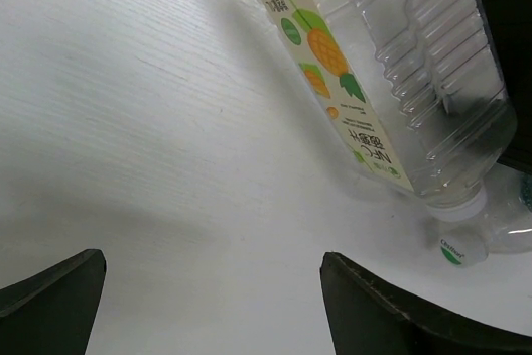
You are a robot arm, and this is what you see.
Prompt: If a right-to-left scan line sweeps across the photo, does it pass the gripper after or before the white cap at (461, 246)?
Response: after

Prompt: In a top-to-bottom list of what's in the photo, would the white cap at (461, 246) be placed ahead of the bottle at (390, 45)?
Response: no

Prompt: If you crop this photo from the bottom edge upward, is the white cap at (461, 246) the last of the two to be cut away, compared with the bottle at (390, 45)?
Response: no

